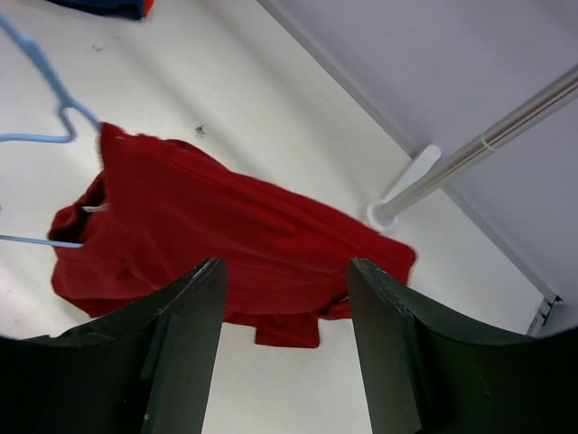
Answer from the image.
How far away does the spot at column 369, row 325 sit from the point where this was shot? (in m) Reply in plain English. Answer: From where the picture was taken, the spot at column 369, row 325 is about 0.109 m away.
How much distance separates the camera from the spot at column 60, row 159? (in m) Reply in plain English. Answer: The spot at column 60, row 159 appears at a camera distance of 0.474 m.
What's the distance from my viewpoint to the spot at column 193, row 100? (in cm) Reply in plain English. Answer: The spot at column 193, row 100 sits 55.4 cm from the camera.
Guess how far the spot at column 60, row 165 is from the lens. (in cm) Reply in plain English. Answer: Relative to the camera, the spot at column 60, row 165 sits at a depth of 47.2 cm.
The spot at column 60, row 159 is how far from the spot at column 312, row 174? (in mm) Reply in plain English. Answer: As the crow flies, the spot at column 312, row 174 to the spot at column 60, row 159 is 361 mm.
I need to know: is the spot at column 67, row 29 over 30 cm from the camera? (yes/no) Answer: Yes.
